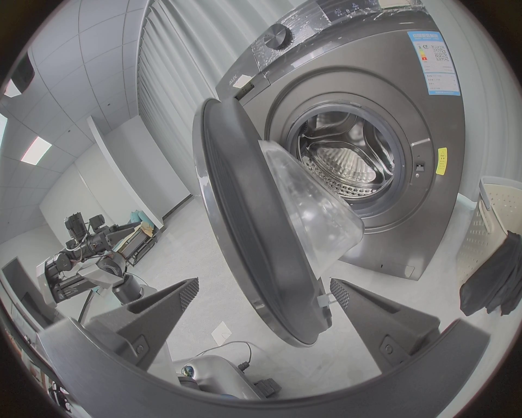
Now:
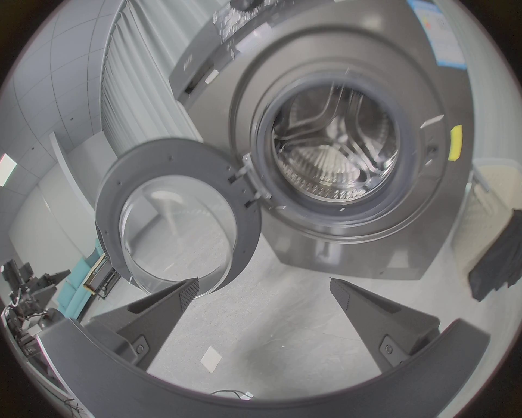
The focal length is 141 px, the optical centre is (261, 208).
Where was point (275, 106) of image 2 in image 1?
[300, 122]
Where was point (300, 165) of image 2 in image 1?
[325, 161]
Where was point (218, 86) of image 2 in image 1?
[258, 101]
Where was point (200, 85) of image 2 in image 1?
[245, 98]
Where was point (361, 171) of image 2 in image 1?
[378, 173]
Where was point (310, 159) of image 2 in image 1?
[333, 158]
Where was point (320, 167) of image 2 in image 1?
[342, 166]
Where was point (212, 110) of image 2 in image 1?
[252, 118]
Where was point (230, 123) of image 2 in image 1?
[266, 129]
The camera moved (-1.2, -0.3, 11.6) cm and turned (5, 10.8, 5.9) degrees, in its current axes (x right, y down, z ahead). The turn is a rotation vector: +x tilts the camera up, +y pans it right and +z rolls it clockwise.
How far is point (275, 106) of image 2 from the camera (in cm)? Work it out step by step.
In image 1: (300, 122)
Lens distortion: too large to triangulate
Depth by eye: about 22.5 cm
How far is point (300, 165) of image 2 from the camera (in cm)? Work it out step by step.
In image 1: (325, 161)
Lens distortion: too large to triangulate
Depth by eye: about 57.7 cm
